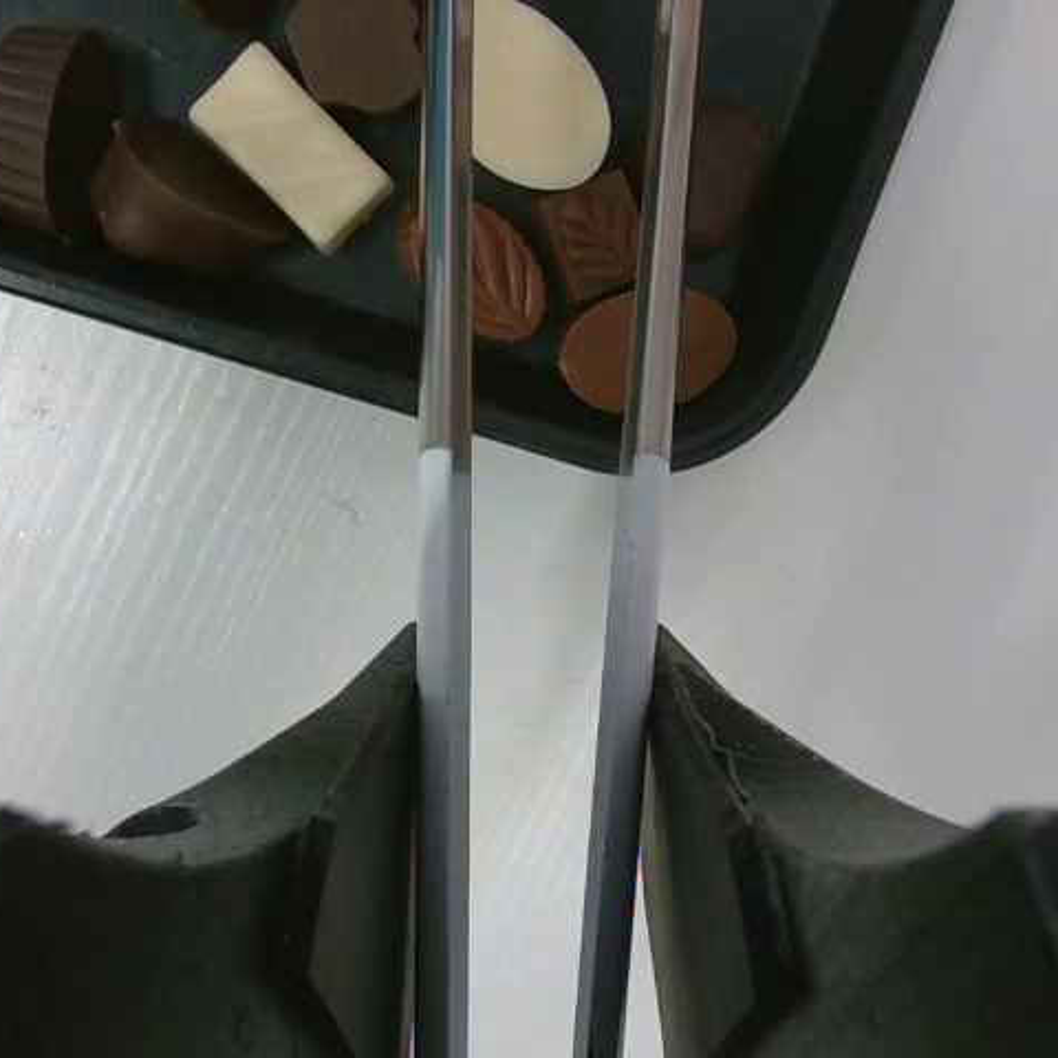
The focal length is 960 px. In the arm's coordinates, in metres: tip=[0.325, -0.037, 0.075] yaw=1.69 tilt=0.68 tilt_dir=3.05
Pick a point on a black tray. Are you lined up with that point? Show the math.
Black tray: pixel (825, 60)
Spot straight below the gripper: (488, 541)
Offset right in the picture ~ 0.069 m
Offset up in the picture ~ 0.100 m
Picture right, in the arm's axes = (cos(yaw), sin(yaw)) = (cos(1.69), sin(1.69)) = (-0.119, 0.993)
Picture up, in the arm's axes = (-sin(yaw), cos(yaw)) = (-0.993, -0.119)
Move = offset right * picture right + offset up * picture up = 0.069 * (-0.119, 0.993) + 0.100 * (-0.993, -0.119) = (-0.108, 0.057) m
New position = tip + move = (0.325, -0.037) + (-0.108, 0.057) = (0.217, 0.020) m
Length of the move = sqrt((-0.108)**2 + 0.057**2) = 0.122 m
Lined up (within 0.02 m)? 0.122 >= 0.02, so no
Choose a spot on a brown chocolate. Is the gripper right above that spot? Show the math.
Brown chocolate: pixel (598, 342)
Spot straight below the gripper: (488, 541)
Offset right in the picture ~ 0.020 m
Offset up in the picture ~ 0.044 m
Picture right, in the arm's axes = (cos(yaw), sin(yaw)) = (cos(1.69), sin(1.69)) = (-0.119, 0.993)
Picture up, in the arm's axes = (-sin(yaw), cos(yaw)) = (-0.993, -0.119)
Move = offset right * picture right + offset up * picture up = 0.020 * (-0.119, 0.993) + 0.044 * (-0.993, -0.119) = (-0.046, 0.015) m
New position = tip + move = (0.325, -0.037) + (-0.046, 0.015) = (0.279, -0.022) m
Length of the move = sqrt((-0.046)**2 + 0.015**2) = 0.048 m
Lined up (within 0.02 m)? 0.048 >= 0.02, so no
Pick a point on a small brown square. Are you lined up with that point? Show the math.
Small brown square: pixel (591, 214)
Spot straight below the gripper: (488, 541)
Offset right in the picture ~ 0.018 m
Offset up in the picture ~ 0.068 m
Picture right, in the arm's axes = (cos(yaw), sin(yaw)) = (cos(1.69), sin(1.69)) = (-0.119, 0.993)
Picture up, in the arm's axes = (-sin(yaw), cos(yaw)) = (-0.993, -0.119)
Move = offset right * picture right + offset up * picture up = 0.018 * (-0.119, 0.993) + 0.068 * (-0.993, -0.119) = (-0.070, 0.010) m
New position = tip + move = (0.325, -0.037) + (-0.070, 0.010) = (0.255, -0.027) m
Length of the move = sqrt((-0.070)**2 + 0.010**2) = 0.071 m
Lined up (within 0.02 m)? 0.071 >= 0.02, so no
